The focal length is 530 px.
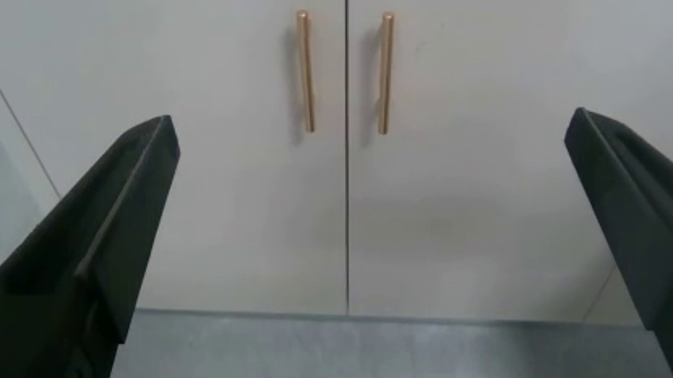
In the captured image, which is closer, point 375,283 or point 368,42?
point 368,42

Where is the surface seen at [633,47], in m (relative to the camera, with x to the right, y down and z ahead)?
(0.308, -0.146, 0.538)

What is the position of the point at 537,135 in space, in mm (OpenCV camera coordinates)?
(242, -65, 635)

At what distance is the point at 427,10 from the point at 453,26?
34 mm

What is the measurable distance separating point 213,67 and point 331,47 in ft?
0.443

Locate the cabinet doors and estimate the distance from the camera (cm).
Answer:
[346,99], 60.5 cm

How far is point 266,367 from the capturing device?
1.072 meters

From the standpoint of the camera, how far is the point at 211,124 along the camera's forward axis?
2.110ft

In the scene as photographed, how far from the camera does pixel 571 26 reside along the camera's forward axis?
52.1 cm

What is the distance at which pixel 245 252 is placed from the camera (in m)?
0.852

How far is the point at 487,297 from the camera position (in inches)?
36.35

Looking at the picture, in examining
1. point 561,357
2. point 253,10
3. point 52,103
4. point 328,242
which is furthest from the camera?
point 561,357

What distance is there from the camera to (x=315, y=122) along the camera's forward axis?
0.633m

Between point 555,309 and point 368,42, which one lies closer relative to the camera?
point 368,42

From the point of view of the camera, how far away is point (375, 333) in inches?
43.73

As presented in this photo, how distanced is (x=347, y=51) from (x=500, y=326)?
77.5 centimetres

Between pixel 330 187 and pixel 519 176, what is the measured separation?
25.1 centimetres

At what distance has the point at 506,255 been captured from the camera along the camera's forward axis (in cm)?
82.5
